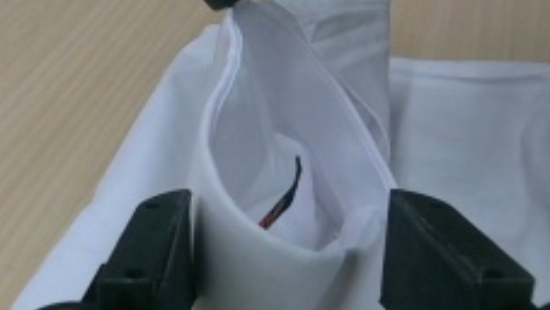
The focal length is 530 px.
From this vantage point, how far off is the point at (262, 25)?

Looking through the camera, the point at (262, 25) is about 15.9cm away.

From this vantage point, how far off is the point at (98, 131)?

Looking through the camera, the point at (98, 131) is about 29.1cm away.

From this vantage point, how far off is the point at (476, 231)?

Looking through the camera, the point at (476, 231) is about 8.5cm away.

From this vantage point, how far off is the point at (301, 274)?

Looking through the camera, the point at (301, 274) is about 9.8cm away.

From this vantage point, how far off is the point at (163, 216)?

Looking through the camera, the point at (163, 216) is about 9.1cm away.

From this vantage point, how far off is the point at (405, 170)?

Looking through the camera, the point at (405, 170) is about 26.2cm away.

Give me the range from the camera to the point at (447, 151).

The photo places the point at (447, 151) at a depth of 27.0cm.

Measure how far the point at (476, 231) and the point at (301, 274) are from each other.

The point at (301, 274) lies at a distance from the point at (476, 231) of about 3.2cm.

